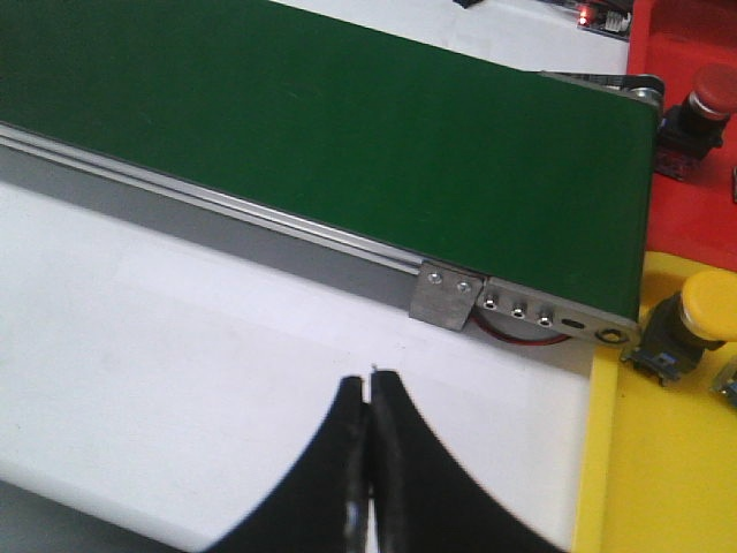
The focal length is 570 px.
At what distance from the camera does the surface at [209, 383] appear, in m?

roughly 0.325 metres

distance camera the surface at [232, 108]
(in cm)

roughly 33.0 centimetres

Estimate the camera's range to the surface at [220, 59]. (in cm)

roughly 34.7 centimetres

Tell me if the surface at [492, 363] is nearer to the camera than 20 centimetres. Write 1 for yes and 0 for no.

0

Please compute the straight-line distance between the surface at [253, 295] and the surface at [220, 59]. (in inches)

roughly 5.7 inches

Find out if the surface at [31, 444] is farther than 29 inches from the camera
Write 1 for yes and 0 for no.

0

